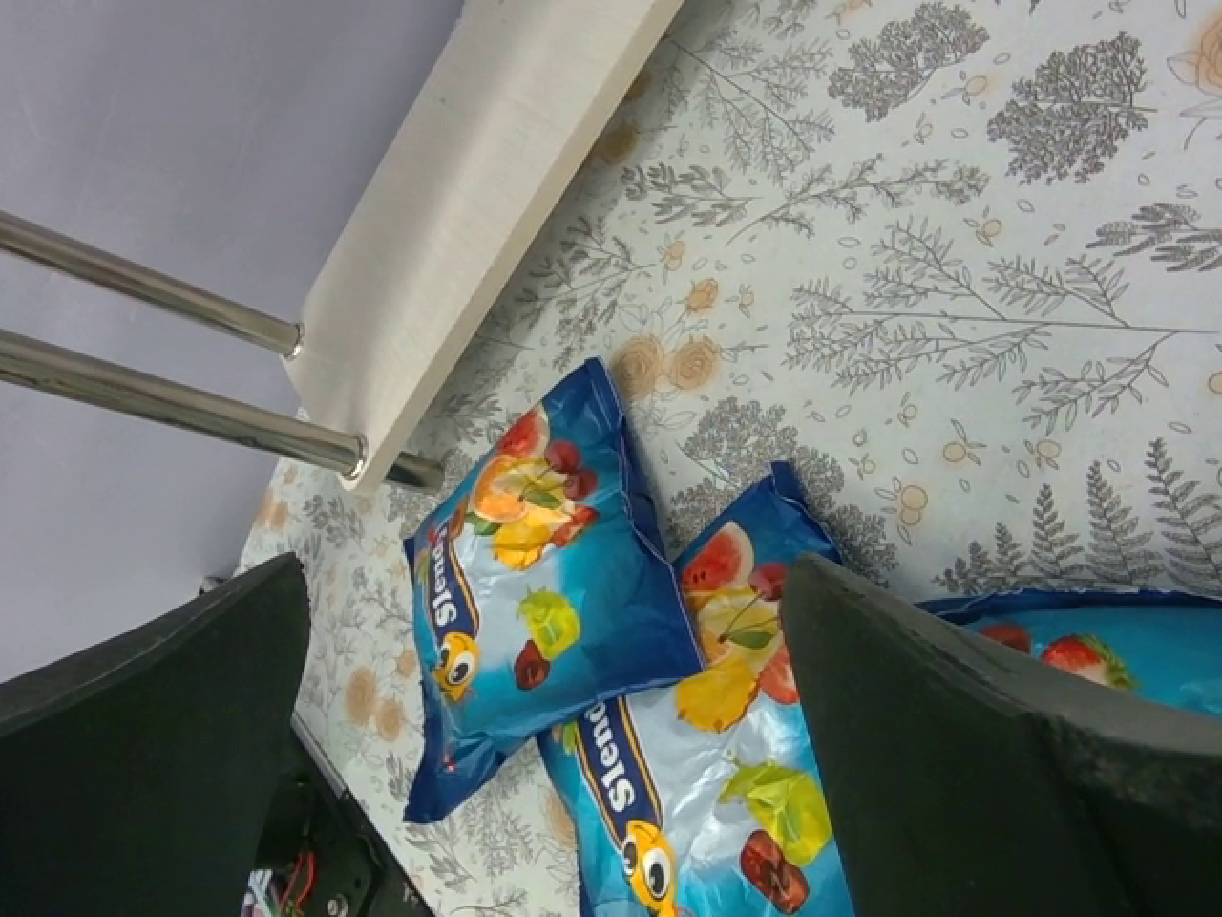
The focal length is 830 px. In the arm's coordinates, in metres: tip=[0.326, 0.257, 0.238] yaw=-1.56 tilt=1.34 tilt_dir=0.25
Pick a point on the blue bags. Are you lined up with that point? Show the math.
Blue bags: pixel (552, 574)
Spot straight below the gripper: (995, 679)
Offset right in the image ≈ -0.184 m
Offset up in the image ≈ 0.064 m
Image right, in the arm's axes = (cos(yaw), sin(yaw)) = (cos(-1.56), sin(-1.56)) = (0.011, -1.000)
Image up, in the arm's axes = (-sin(yaw), cos(yaw)) = (1.000, 0.011)
Move = offset right × image right + offset up × image up = -0.184 × (0.011, -1.000) + 0.064 × (1.000, 0.011) = (0.062, 0.185) m
Goal = tip + move = (0.326, 0.257) + (0.062, 0.185) = (0.388, 0.442) m
Length of the move = √(0.062² + 0.185²) = 0.195 m
Lined up (within 0.02 m)? 0.195 ≥ 0.02, so no
